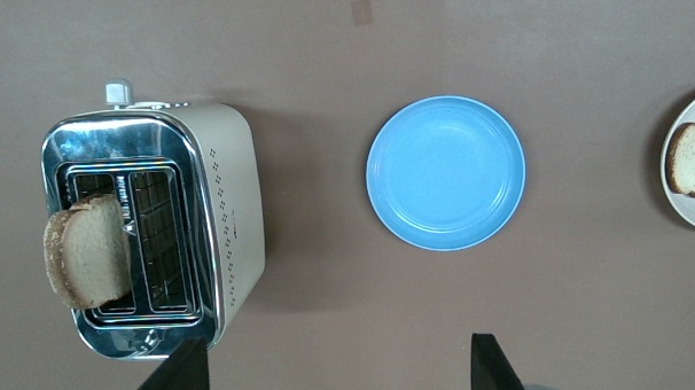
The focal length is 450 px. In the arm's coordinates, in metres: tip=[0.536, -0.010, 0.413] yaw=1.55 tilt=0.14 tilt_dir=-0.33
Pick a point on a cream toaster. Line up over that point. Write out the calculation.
Cream toaster: at (236, 227)
Going straight down, the gripper lands at: (375, 155)
Offset right in the picture ≈ -0.148 m
Offset up in the picture ≈ -0.060 m
Picture right, in the arm's axes = (cos(yaw), sin(yaw)) = (cos(1.55), sin(1.55)) = (0.021, 1.000)
Picture up, in the arm's axes = (-sin(yaw), cos(yaw)) = (-1.000, 0.021)
Move = offset right × picture right + offset up × picture up = -0.148 × (0.021, 1.000) + (-0.060) × (-1.000, 0.021) = (0.057, -0.149) m
Target = tip + move = (0.536, -0.010) + (0.057, -0.149) = (0.593, -0.159) m
Distance to move = √(0.057² + (-0.149)²) = 0.160 m
Already lined up (within 0.02 m)? 0.160 ≥ 0.02, so no
